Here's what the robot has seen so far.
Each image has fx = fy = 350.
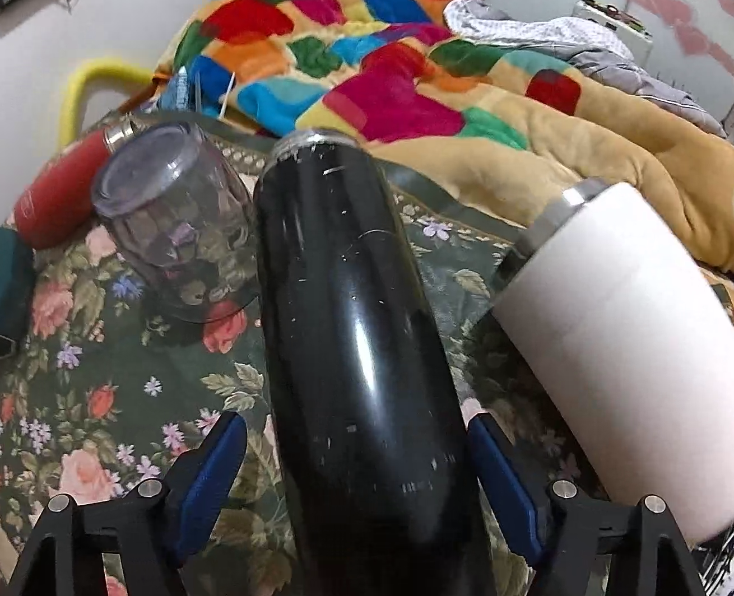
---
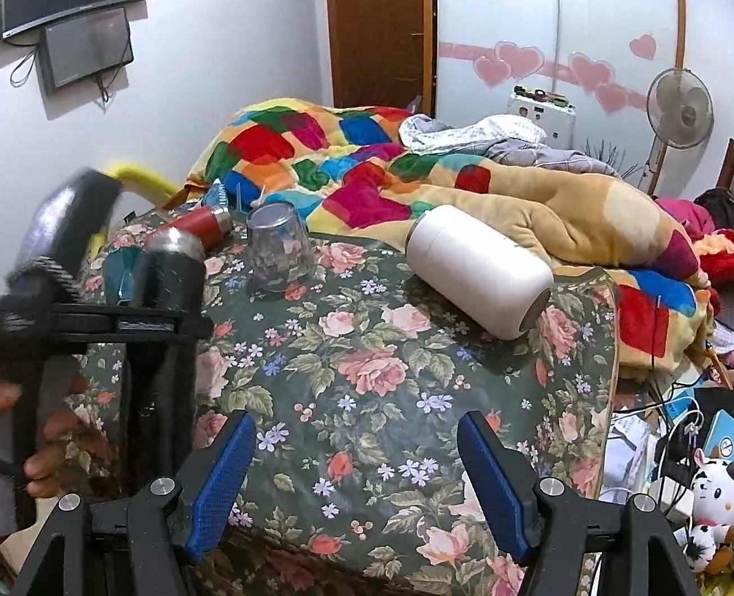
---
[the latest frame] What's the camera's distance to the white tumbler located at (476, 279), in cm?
29.0
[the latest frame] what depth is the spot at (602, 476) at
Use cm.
25.8
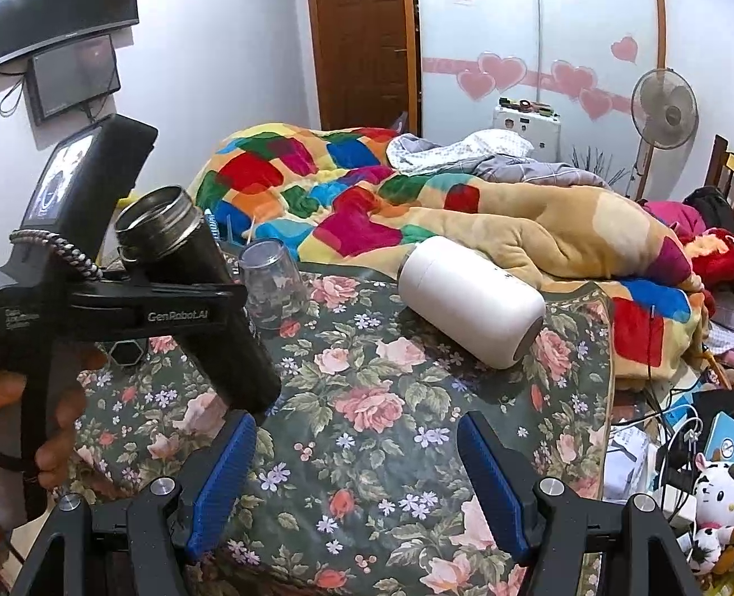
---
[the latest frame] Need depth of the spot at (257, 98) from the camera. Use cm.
200.1
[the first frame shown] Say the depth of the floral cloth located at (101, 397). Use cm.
14.7
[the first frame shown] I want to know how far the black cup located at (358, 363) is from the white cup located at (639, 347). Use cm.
8.5
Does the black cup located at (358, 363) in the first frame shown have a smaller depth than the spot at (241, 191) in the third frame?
Yes.
